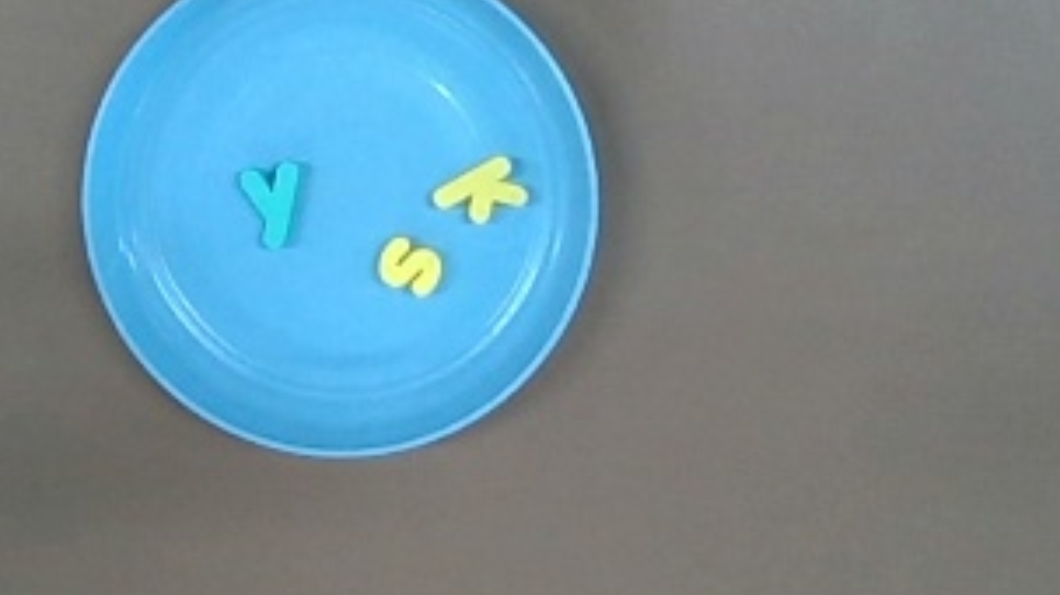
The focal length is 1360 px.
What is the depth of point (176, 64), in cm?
51.9
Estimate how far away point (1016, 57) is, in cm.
53.4
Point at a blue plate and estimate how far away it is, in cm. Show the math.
Pixel: (365, 68)
Edges: (82, 201), (596, 201)
Size in the image = 596 - 82 = 514 px
True size ≈ 19.6 cm
Distance from the camera = focal length * true size / size in the image = 1360 * 19.6 / 514 = 51.9 cm
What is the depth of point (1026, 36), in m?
0.533
